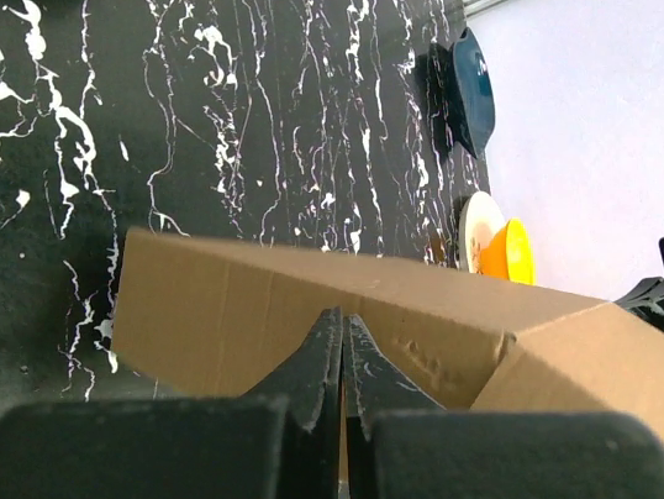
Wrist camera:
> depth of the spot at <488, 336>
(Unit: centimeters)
Somewhere near 13.4 cm.
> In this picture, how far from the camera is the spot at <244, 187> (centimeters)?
It's roughly 33.4 cm from the lens.
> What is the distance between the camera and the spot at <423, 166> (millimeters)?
Around 582 mm.
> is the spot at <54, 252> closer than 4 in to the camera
No
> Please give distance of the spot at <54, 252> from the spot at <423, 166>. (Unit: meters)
Approximately 0.440 m.
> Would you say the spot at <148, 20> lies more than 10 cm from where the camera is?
Yes
